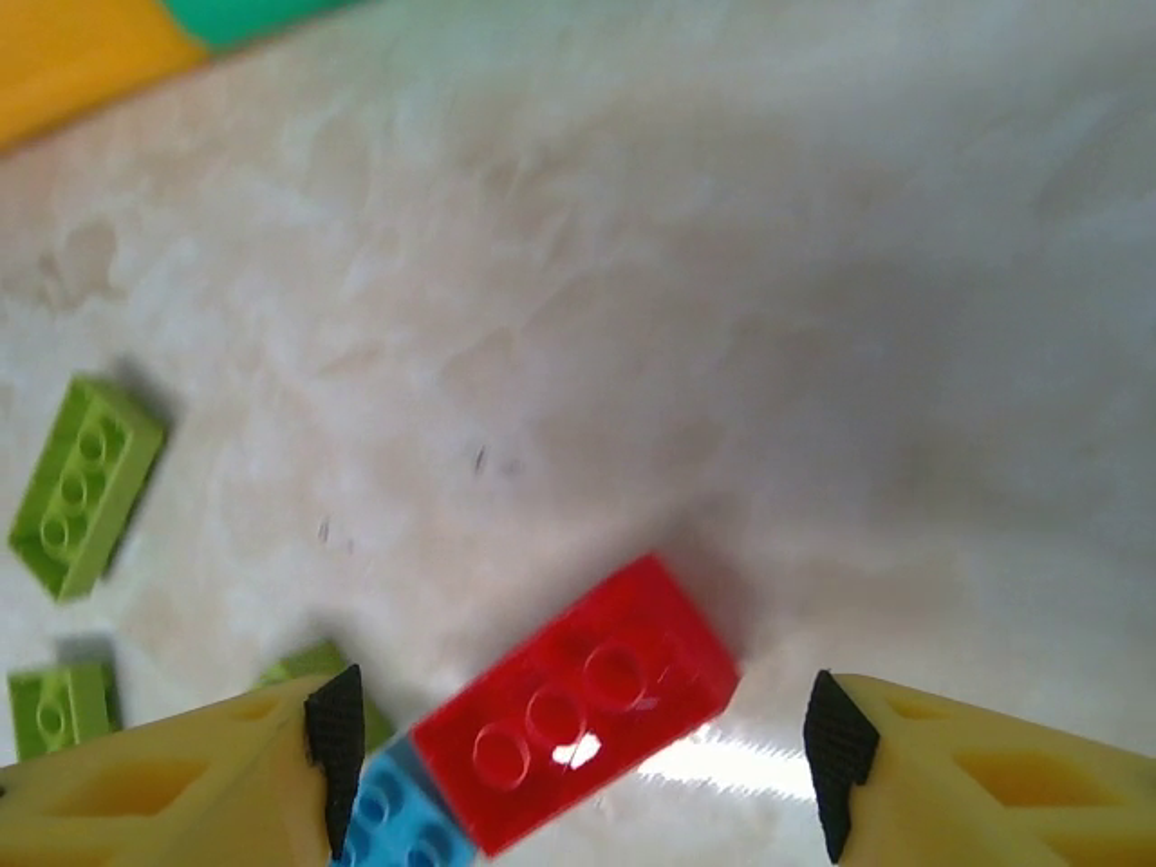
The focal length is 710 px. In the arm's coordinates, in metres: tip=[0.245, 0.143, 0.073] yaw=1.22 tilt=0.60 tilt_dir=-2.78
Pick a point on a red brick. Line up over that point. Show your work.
Red brick: at (578, 696)
Going straight down, the gripper lands at: (673, 630)
Gap right in the picture ≈ -0.019 m
Gap up in the picture ≈ -0.014 m
Picture right, in the arm's axes = (cos(yaw), sin(yaw)) = (cos(1.22), sin(1.22)) = (0.344, 0.939)
Picture up, in the arm's axes = (-sin(yaw), cos(yaw)) = (-0.939, 0.344)
Move = gap right · picture right + gap up · picture up = -0.019 · (0.344, 0.939) + (-0.014) · (-0.939, 0.344) = (0.007, -0.023) m
New position = tip + move = (0.245, 0.143) + (0.007, -0.023) = (0.252, 0.120) m
Length of the move = √(0.007² + (-0.023)²) = 0.024 m
Lined up before the move (within 0.02 m)? 0.024 ≥ 0.02, so no
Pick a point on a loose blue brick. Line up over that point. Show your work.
Loose blue brick: at (401, 817)
Going straight down, the gripper lands at: (673, 630)
Gap right in the picture ≈ -0.063 m
Gap up in the picture ≈ -0.050 m
Picture right, in the arm's axes = (cos(yaw), sin(yaw)) = (cos(1.22), sin(1.22)) = (0.344, 0.939)
Picture up, in the arm's axes = (-sin(yaw), cos(yaw)) = (-0.939, 0.344)
Move = gap right · picture right + gap up · picture up = -0.063 · (0.344, 0.939) + (-0.050) · (-0.939, 0.344) = (0.025, -0.076) m
New position = tip + move = (0.245, 0.143) + (0.025, -0.076) = (0.270, 0.067) m
Length of the move = √(0.025² + (-0.076)²) = 0.080 m
Lined up before the move (within 0.02 m)? 0.080 ≥ 0.02, so no
